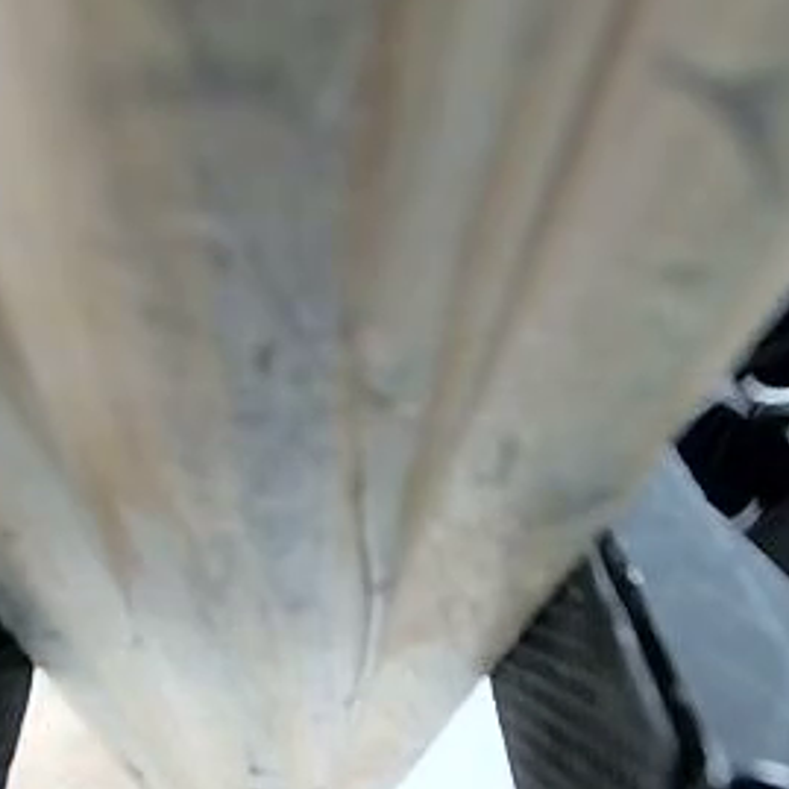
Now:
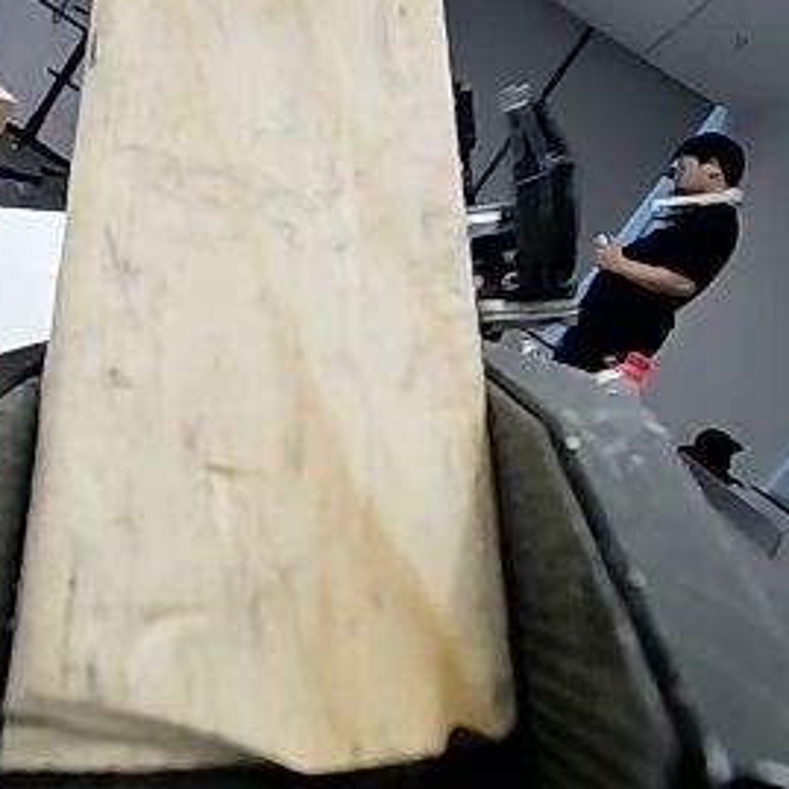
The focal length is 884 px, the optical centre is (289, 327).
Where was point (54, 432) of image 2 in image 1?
moved
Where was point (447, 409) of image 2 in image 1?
moved
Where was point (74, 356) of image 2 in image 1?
moved
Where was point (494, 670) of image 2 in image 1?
moved
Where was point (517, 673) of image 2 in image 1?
on the gripper
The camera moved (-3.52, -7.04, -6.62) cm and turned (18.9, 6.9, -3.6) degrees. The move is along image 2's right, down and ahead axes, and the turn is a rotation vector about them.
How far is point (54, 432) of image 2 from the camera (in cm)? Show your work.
In image 1: it moved, so can't triangulate
Depth ≈ 7.6 cm
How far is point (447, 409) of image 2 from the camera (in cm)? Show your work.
In image 1: it moved, so can't triangulate
Depth ≈ 7.9 cm
